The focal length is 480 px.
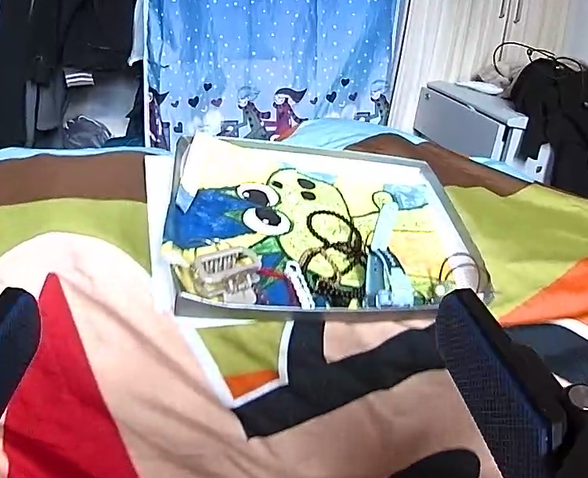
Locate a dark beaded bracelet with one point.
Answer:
(332, 241)

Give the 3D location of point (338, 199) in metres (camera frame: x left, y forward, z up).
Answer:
(-0.057, 0.607, 0.049)

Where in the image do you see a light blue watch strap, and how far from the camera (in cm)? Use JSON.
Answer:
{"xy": [379, 255], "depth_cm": 48.3}

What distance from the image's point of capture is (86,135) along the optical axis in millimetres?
1427

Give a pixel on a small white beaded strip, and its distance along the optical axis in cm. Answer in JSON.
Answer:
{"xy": [296, 277], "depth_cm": 49.5}

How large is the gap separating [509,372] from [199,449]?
1.064 feet

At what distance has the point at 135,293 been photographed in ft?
1.41

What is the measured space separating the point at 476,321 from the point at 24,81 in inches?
47.22

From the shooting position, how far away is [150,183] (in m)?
0.54

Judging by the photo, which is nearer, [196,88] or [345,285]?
[345,285]

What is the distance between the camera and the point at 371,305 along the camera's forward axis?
18.62 inches

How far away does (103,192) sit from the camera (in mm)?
515

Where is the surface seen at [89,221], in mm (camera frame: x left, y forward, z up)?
(209, 465, 14)

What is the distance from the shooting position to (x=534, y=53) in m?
1.14

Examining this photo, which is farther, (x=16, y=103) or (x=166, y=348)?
(x=16, y=103)

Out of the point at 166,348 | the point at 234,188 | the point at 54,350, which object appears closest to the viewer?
the point at 54,350

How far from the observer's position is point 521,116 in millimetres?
989

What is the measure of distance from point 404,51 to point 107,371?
3.853 feet

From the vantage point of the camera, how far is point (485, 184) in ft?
2.41

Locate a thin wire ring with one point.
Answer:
(458, 266)

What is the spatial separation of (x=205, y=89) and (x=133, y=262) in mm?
779
